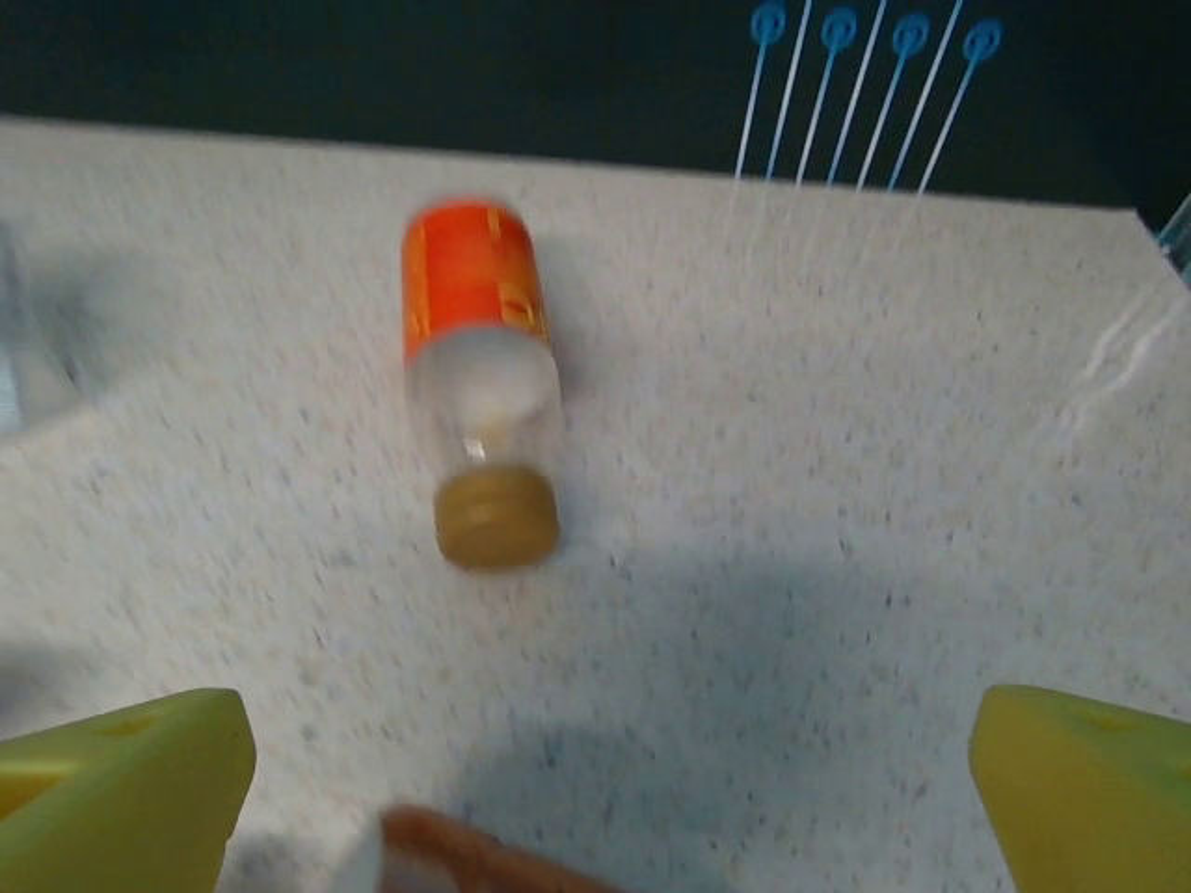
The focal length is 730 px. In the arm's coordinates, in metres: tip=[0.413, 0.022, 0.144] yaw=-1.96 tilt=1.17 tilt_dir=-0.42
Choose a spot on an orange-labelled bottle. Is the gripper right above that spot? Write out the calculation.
Orange-labelled bottle: pixel (481, 373)
Going straight down, the gripper lands: below the picture
Gap right in the picture ≈ -0.038 m
Gap up in the picture ≈ 0.150 m
Picture right, in the arm's axes = (cos(yaw), sin(yaw)) = (cos(-1.96), sin(-1.96)) = (-0.379, -0.925)
Picture up, in the arm's axes = (-sin(yaw), cos(yaw)) = (0.925, -0.379)
Move = gap right × picture right + gap up × picture up = -0.038 × (-0.379, -0.925) + 0.150 × (0.925, -0.379) = (0.153, -0.022) m
Goal = tip + move = (0.413, 0.022) + (0.153, -0.022) = (0.566, 0.000) m
Distance to move = √(0.153² + (-0.022)²) = 0.155 m
Lined up (within 0.02 m)? 0.155 ≥ 0.02, so no
